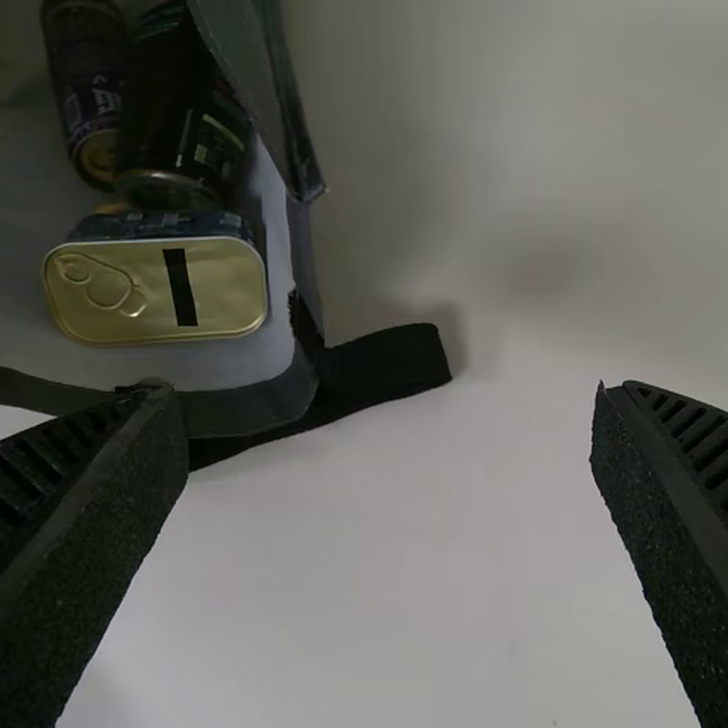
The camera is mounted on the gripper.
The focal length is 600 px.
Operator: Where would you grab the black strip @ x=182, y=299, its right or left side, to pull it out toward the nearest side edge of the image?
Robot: left
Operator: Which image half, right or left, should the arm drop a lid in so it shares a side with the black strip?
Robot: left
